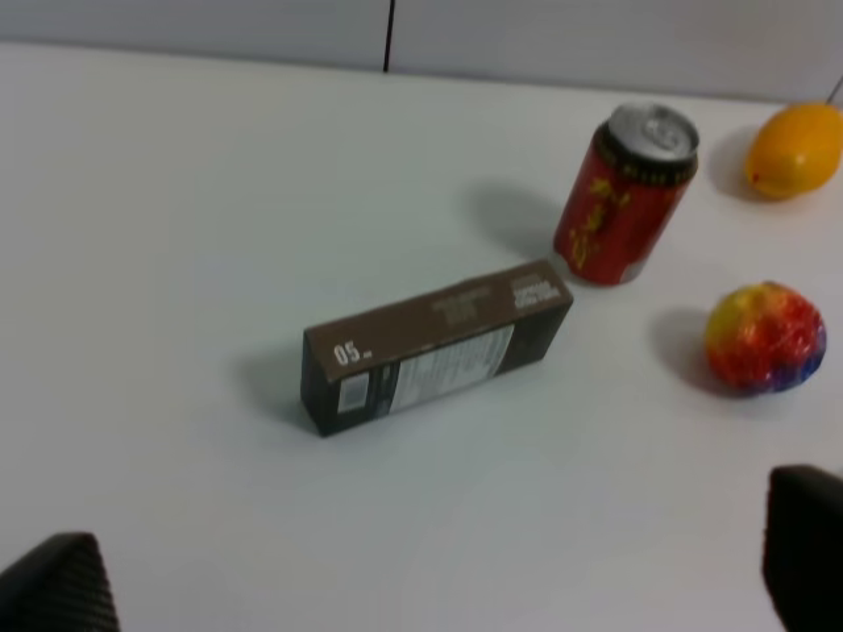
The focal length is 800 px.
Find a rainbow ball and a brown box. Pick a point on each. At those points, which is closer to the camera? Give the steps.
Rainbow ball: at (765, 332), depth ≈ 45.7 cm
Brown box: at (376, 362), depth ≈ 39.0 cm
Compare the depths: 39.0 < 45.7
Closer: brown box
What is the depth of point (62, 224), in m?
0.506
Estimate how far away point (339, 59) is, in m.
0.654
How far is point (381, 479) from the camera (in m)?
0.424
